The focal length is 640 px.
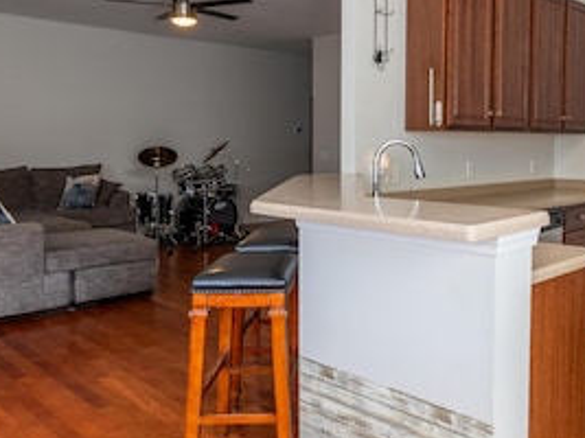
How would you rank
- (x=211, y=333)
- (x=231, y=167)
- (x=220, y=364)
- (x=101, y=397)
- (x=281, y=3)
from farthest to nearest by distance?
(x=231, y=167)
(x=281, y=3)
(x=211, y=333)
(x=101, y=397)
(x=220, y=364)

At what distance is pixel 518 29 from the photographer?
12.4 ft

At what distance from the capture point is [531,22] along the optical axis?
3876 millimetres

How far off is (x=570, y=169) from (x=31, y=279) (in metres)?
3.98

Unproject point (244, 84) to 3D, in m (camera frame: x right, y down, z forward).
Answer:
(-0.62, -1.89, 8.93)

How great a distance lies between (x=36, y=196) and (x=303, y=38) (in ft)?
11.7

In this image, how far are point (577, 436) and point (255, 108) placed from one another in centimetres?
759

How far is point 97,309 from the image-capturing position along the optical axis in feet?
16.1

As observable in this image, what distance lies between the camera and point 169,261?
21.9 ft

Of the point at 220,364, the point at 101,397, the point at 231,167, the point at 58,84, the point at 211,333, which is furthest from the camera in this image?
the point at 231,167

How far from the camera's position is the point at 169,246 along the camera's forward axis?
24.7 feet

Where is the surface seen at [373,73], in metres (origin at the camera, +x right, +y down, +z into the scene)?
(0.44, -0.79, 3.35)

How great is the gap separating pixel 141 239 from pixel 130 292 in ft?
1.30

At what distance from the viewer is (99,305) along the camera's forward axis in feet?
16.4

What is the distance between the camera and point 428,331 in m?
1.74

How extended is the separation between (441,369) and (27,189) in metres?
6.00

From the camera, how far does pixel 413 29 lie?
3.44 meters

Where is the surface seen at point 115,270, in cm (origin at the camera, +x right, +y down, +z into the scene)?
(-126, 35, 501)

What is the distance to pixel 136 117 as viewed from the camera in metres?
8.02

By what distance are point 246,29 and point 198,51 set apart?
3.55 feet

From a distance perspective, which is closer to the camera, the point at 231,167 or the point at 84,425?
the point at 84,425

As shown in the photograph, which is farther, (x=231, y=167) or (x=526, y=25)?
(x=231, y=167)
